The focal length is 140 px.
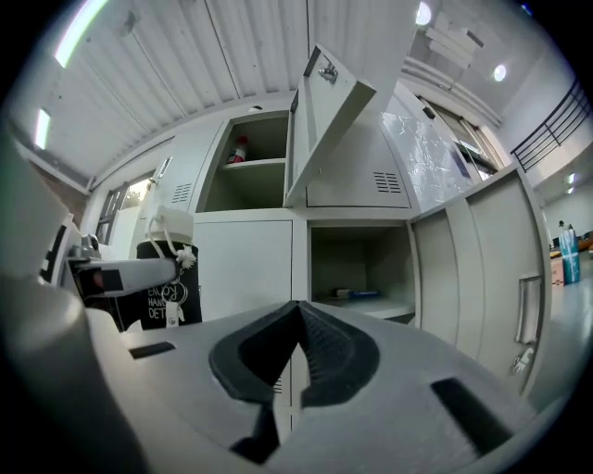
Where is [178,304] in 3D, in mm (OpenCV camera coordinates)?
(-120, 71, 106)

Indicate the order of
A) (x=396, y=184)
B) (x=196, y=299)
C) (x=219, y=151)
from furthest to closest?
(x=219, y=151), (x=396, y=184), (x=196, y=299)

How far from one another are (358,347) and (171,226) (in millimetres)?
196

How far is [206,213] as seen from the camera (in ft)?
1.025

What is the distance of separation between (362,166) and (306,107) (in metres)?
0.198

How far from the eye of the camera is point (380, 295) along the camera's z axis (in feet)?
1.526

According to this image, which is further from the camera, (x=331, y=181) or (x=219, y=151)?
(x=219, y=151)

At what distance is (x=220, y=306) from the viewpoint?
24.9 cm

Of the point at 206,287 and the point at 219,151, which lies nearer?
the point at 206,287

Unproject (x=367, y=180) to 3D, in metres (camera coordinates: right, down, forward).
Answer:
(0.171, -0.132, 0.312)

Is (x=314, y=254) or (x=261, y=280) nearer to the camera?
(x=261, y=280)

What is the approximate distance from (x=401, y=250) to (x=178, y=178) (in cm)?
74.3

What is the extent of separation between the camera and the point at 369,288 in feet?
1.904

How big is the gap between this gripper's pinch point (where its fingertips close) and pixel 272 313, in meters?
0.023

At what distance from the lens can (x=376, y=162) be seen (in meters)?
0.326

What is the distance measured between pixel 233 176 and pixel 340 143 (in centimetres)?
37.5

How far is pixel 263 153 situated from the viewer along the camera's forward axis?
60.6 centimetres

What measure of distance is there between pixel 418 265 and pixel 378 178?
22.8 centimetres

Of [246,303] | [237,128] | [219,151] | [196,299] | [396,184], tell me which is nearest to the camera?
[196,299]

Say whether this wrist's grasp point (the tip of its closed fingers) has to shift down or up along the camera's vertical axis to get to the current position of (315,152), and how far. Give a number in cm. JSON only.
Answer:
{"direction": "up", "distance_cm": 15.4}

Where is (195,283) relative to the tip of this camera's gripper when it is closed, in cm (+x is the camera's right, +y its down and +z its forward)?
(-10.8, 0.3, 2.4)

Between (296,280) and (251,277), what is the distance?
89 millimetres

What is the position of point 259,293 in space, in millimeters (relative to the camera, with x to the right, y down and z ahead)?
(-74, 116, 255)

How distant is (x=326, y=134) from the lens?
0.132 m

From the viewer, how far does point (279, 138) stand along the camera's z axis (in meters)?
0.532

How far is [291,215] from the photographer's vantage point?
0.971 feet

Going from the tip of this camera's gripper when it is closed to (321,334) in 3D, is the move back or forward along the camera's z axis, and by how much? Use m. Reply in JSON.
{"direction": "back", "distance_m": 0.031}
